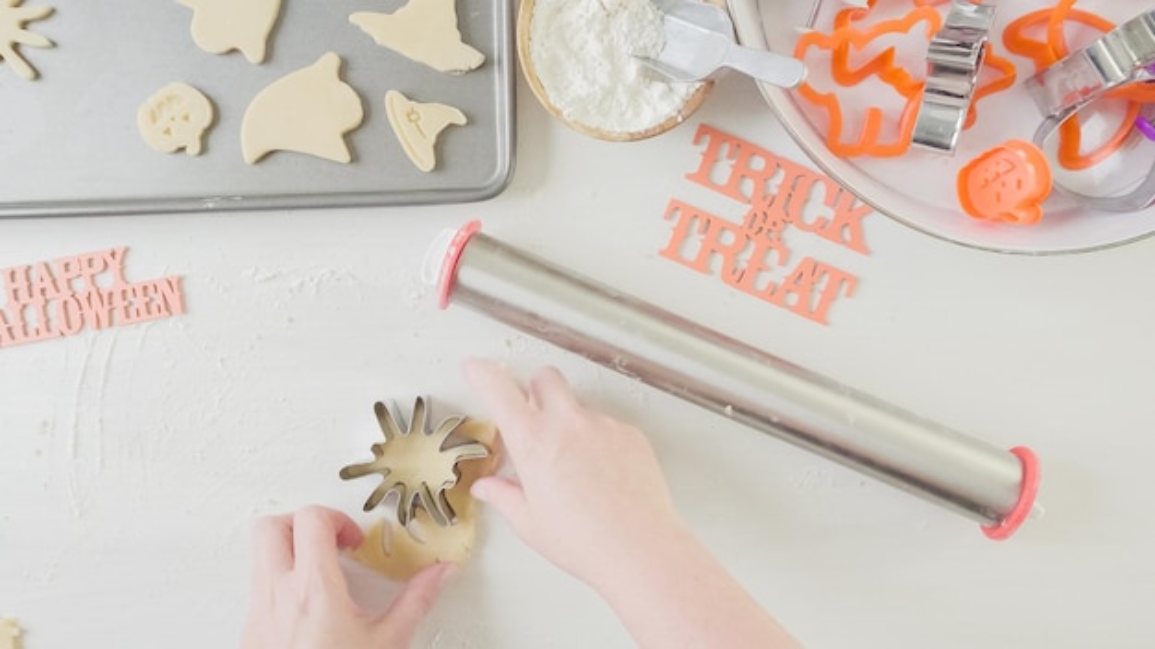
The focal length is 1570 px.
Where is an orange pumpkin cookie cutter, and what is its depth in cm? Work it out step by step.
Position in the image: (1006, 183)
Edges: (958, 198), (1048, 170)
Apparent span = sqrt((1048 - 958)**2 + (198 - 170)**2) = 94 px
Actual span ~ 5.8 cm
Depth = focal length * actual span / apparent span = 1570 * 5.8 / 94 = 96.9 cm
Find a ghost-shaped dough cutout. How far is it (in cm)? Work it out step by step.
Position in the image: (303, 115)
Edges: (240, 141), (355, 93)
Apparent span = sqrt((355 - 240)**2 + (141 - 93)**2) = 125 px
Actual span ~ 7.9 cm
Depth = focal length * actual span / apparent span = 1570 * 7.9 / 125 = 99.2 cm
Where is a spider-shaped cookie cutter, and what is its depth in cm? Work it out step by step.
Position in the image: (416, 463)
Edges: (406, 524), (425, 401)
Apparent span = sqrt((425 - 406)**2 + (524 - 401)**2) = 124 px
Actual span ~ 8.1 cm
Depth = focal length * actual span / apparent span = 1570 * 8.1 / 124 = 102.6 cm
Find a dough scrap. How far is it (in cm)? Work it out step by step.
Position in the image: (423, 530)
Edges: (384, 574), (499, 437)
Apparent span = sqrt((499 - 384)**2 + (574 - 437)**2) = 179 px
Actual span ~ 11.6 cm
Depth = focal length * actual span / apparent span = 1570 * 11.6 / 179 = 101.7 cm
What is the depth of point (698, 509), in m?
1.033
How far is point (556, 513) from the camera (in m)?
0.977
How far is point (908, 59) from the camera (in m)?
1.007
